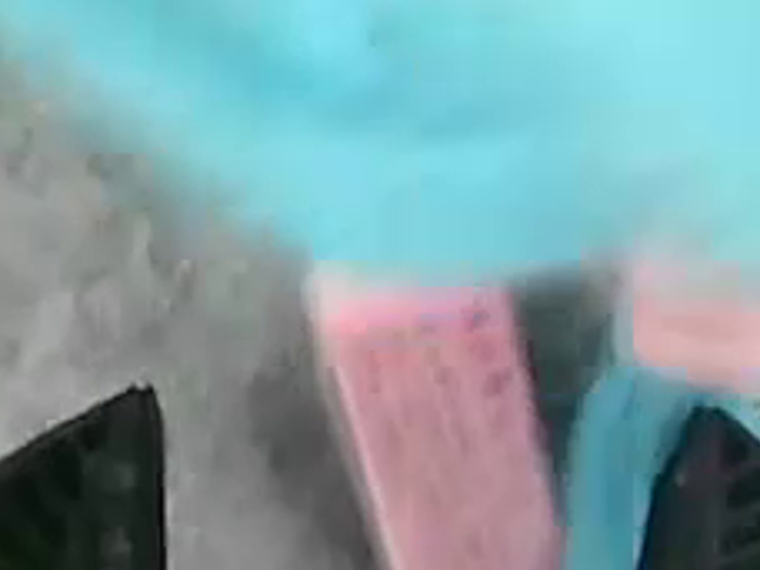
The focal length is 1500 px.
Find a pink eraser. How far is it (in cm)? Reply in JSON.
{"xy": [428, 365], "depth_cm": 13.1}
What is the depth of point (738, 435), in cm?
12.4
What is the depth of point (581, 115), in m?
0.14
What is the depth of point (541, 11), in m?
0.14
